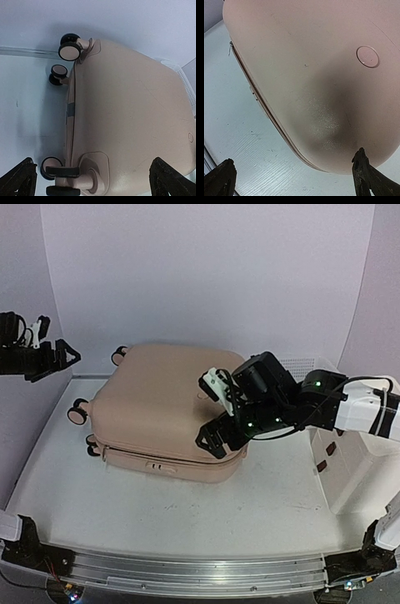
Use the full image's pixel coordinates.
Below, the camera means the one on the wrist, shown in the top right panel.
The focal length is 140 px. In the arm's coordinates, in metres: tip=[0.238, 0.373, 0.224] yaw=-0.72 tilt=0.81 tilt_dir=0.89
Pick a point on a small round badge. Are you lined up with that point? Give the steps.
Small round badge: pixel (367, 56)
Spot straight below the gripper: (297, 155)
Error right in the picture ≈ 0.078 m
Error up in the picture ≈ 0.100 m
Picture right, in the arm's axes = (cos(yaw), sin(yaw)) = (cos(-0.72), sin(-0.72)) = (0.752, -0.659)
Picture up, in the arm's axes = (-sin(yaw), cos(yaw)) = (0.659, 0.752)
Move = error right × picture right + error up × picture up = 0.078 × (0.752, -0.659) + 0.100 × (0.659, 0.752) = (0.125, 0.024) m
Target = tip + move = (0.238, 0.373) + (0.125, 0.024) = (0.363, 0.397) m
Length of the move = √(0.125² + 0.024²) = 0.127 m
Lined up (within 0.02 m)? 0.127 ≥ 0.02, so no
